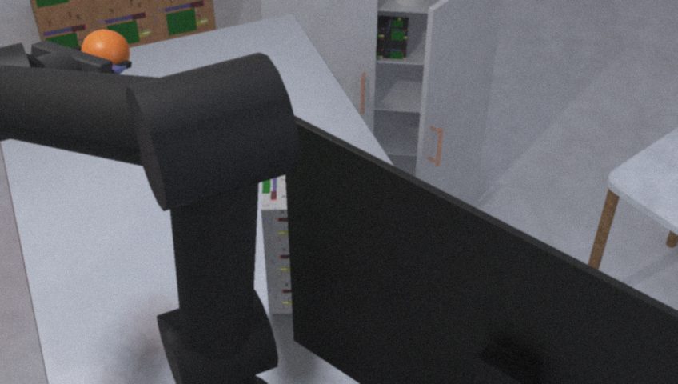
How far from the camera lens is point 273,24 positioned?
1.797 meters

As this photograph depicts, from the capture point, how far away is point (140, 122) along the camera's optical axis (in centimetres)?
68.1

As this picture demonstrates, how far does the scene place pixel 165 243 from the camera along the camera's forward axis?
4.479 feet

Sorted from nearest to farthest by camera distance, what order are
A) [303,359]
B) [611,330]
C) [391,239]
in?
[611,330], [391,239], [303,359]

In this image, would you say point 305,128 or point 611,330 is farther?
point 305,128

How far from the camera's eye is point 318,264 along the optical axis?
1.011 meters

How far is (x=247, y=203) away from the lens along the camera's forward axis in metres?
0.758

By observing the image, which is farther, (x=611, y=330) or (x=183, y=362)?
(x=183, y=362)

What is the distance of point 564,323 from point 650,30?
109.16 inches

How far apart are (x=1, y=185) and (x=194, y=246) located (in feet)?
6.950

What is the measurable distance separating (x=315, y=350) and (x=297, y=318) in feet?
0.159

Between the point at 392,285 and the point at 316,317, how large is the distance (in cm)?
16.6

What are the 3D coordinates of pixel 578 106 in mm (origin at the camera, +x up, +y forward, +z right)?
(279, 3003, 778)

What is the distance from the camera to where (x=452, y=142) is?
236.2cm

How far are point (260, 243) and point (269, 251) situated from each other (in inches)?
7.28

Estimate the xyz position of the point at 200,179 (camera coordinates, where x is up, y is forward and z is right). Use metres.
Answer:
(0.009, 0.675, -0.101)

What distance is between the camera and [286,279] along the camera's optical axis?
4.003 ft

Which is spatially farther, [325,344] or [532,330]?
[325,344]

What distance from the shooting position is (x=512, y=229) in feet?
2.588

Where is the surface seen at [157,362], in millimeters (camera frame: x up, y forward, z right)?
(-222, 1209, -237)

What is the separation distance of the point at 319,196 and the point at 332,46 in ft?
4.771

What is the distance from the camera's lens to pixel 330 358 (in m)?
1.109

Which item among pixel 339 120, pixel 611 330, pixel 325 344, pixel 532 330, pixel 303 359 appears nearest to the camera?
pixel 611 330
